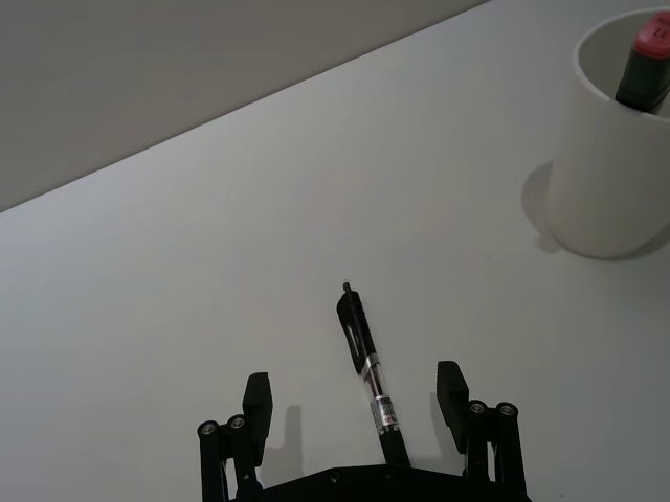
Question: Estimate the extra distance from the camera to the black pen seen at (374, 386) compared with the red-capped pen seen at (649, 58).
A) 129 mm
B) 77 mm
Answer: B

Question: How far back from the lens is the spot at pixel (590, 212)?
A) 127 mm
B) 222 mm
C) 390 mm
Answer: B

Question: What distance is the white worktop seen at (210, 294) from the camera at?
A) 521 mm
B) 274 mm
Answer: B

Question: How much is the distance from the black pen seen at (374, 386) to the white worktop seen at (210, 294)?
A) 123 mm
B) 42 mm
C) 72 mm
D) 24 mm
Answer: A

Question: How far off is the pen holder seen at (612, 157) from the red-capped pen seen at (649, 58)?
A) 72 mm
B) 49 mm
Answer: B

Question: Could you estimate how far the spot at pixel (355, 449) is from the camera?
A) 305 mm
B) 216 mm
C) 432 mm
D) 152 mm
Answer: B

